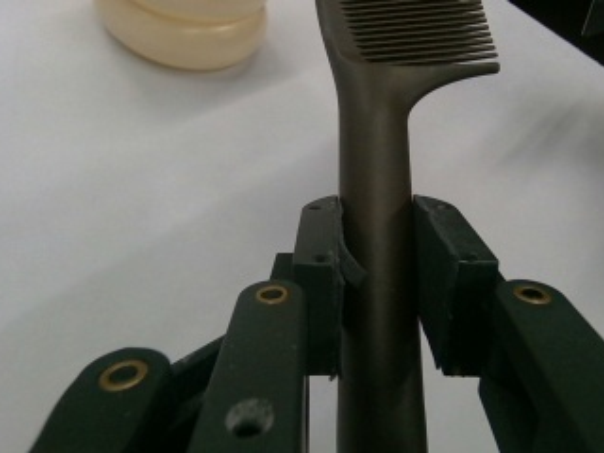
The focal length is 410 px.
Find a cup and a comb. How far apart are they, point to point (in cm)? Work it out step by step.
Cup: at (184, 33), depth ≈ 22.7 cm
Comb: at (378, 189), depth ≈ 9.0 cm
Gap across the image ≈ 13.7 cm
Depth gap = 22.7 - 9.0 = 13.7 cm
Distance = sqrt(gap across the image^2 + depth gap^2) = sqrt(13.7^2 + 13.7^2) = 19.4 cm
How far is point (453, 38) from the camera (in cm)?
10.8
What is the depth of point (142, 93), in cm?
23.1
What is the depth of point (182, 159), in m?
0.215
